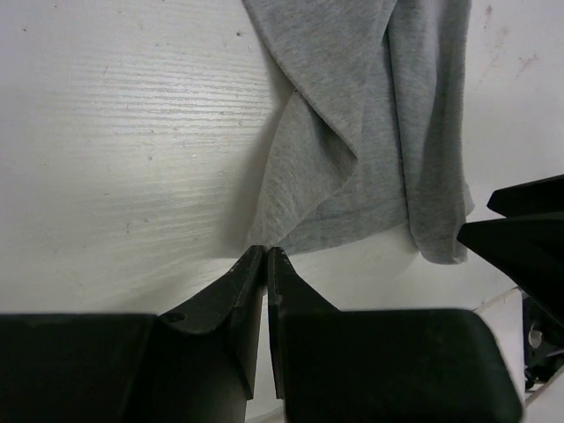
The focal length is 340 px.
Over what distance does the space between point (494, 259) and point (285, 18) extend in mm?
172

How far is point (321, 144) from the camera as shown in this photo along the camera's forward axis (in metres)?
0.184

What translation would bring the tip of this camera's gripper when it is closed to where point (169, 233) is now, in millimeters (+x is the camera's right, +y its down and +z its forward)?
(-45, -8, 13)

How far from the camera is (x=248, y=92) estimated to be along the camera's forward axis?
0.598ft

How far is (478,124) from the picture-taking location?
0.305 metres

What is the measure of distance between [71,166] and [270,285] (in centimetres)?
9.9

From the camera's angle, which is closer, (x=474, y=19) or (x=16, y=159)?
(x=16, y=159)

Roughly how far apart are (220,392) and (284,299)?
0.092ft

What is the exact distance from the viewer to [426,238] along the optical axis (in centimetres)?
24.0

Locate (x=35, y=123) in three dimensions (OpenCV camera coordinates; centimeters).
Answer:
(-9.4, -3.6, 13.3)

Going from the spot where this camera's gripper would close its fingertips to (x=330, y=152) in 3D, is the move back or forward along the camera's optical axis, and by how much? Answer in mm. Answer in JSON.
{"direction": "forward", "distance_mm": 38}

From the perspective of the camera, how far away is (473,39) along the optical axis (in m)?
0.296

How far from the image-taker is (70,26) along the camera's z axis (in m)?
0.139

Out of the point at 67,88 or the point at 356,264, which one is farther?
the point at 356,264

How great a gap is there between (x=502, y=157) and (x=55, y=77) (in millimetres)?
364

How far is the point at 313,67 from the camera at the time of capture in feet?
0.633

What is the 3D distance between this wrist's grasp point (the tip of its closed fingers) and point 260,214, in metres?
0.021

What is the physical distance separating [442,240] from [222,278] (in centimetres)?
18.0

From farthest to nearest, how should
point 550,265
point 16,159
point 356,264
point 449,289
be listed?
point 449,289, point 356,264, point 550,265, point 16,159

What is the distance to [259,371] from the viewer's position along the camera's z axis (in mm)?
192

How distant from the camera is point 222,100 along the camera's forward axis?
174 millimetres

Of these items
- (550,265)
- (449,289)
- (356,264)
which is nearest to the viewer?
(550,265)

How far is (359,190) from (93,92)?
0.522 ft

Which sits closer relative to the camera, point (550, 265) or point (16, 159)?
point (16, 159)

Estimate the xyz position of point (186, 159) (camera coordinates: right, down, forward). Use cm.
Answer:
(-4.3, -2.7, 16.6)

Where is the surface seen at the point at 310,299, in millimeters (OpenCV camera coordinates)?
(9, 21, 87)

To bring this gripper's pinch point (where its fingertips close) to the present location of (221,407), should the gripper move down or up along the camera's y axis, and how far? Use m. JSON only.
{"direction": "down", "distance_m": 0.023}
